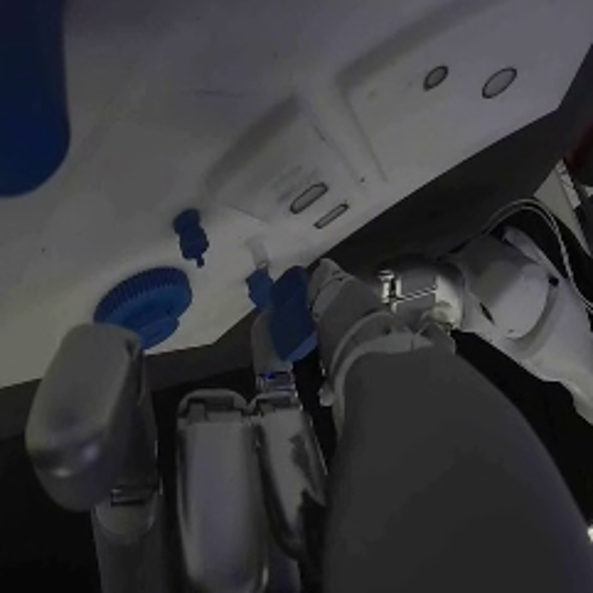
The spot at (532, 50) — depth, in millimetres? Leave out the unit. 142
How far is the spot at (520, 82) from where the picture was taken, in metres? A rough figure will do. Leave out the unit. 0.17
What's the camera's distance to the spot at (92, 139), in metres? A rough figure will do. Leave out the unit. 0.09
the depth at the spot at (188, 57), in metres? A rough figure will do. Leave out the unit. 0.09
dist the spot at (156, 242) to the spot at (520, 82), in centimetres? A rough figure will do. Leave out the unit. 22
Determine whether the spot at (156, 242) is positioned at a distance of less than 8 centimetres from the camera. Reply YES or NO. NO
